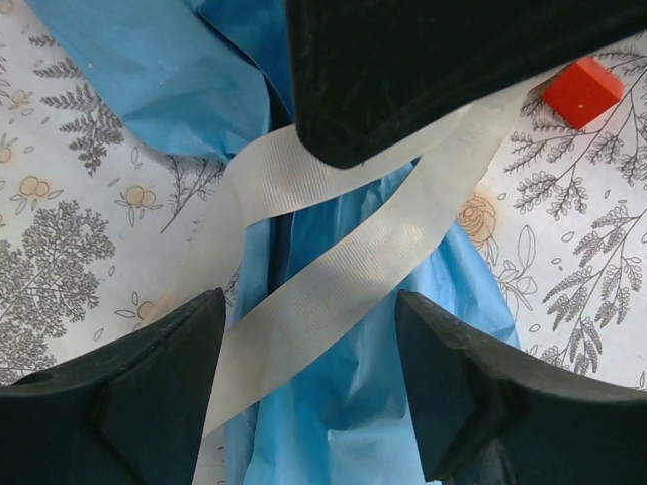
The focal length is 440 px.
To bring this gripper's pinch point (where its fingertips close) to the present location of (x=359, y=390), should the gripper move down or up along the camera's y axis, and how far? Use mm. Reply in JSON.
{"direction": "down", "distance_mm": 36}

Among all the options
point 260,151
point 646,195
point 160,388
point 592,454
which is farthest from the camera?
point 646,195

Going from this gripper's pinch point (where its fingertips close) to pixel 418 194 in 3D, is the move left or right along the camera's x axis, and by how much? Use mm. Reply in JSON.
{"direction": "right", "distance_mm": 37}

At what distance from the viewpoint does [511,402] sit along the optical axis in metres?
0.06

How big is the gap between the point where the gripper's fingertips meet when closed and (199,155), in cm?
9.1

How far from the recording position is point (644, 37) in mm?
225

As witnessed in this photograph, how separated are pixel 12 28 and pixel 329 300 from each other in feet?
0.82

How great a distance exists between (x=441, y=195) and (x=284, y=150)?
0.06 m

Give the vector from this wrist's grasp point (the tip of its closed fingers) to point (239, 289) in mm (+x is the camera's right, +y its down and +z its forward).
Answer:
(-23, -5, -5)

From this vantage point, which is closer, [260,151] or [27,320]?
[260,151]

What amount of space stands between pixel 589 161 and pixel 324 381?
17.0 cm

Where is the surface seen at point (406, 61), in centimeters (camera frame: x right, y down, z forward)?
(1.3, -2.8, 6.6)

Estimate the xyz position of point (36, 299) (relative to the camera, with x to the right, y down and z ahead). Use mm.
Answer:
(-149, 30, 220)

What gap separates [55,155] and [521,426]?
9.95 inches

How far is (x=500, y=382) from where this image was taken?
2.84 inches

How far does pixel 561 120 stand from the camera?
0.723 ft

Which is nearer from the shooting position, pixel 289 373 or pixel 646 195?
pixel 289 373

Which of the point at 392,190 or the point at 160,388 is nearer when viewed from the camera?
the point at 160,388

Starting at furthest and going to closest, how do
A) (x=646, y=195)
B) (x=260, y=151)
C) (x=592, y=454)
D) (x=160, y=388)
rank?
(x=646, y=195) → (x=260, y=151) → (x=160, y=388) → (x=592, y=454)

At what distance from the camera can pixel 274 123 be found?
0.14 m

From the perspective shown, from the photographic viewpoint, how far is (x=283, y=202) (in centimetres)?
13.4

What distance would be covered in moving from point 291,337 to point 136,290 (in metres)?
0.12

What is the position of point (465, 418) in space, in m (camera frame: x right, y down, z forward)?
(0.027, 0.034, 0.083)

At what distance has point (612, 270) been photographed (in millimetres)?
210

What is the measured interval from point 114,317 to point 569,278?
0.23 metres

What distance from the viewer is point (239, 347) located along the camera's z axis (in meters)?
0.14

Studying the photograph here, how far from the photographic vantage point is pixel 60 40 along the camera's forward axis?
16.8 cm
